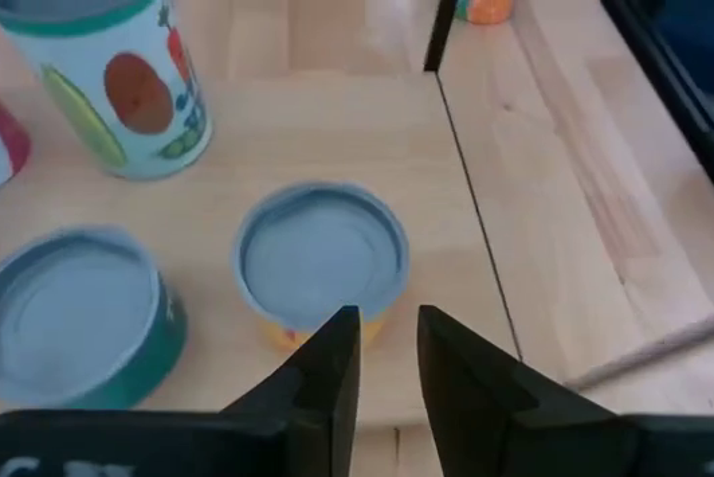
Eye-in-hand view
TCP lateral offset to the teal tuna can located at [75, 331] - 10.5 cm left
fingers to the teal tuna can located at [75, 331] forward along the approach axis - 3.4 cm
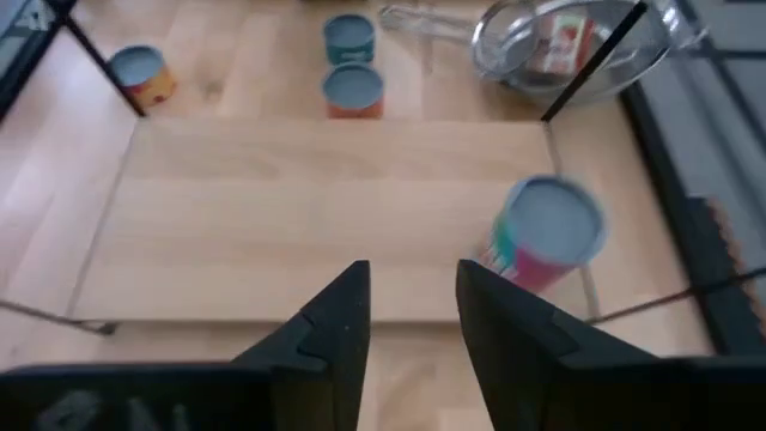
TCP lateral offset to the orange can located at [352, 85] - 4.2 cm left
fingers to the blue-grey-topped can located at [350, 30] forward along the approach axis - 42.6 cm
